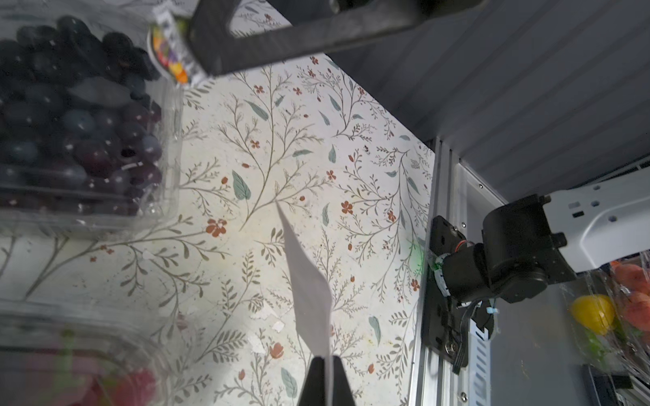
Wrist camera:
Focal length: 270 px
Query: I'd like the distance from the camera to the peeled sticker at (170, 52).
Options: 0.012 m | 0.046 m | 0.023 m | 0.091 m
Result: 0.091 m
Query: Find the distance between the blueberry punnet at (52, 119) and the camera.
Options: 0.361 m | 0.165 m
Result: 0.165 m
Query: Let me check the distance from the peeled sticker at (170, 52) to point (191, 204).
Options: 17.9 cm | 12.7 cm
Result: 17.9 cm
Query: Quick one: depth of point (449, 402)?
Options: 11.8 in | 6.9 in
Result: 11.8 in
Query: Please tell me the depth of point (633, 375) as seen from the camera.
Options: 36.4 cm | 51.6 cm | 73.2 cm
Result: 51.6 cm
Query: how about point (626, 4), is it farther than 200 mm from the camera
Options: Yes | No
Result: Yes
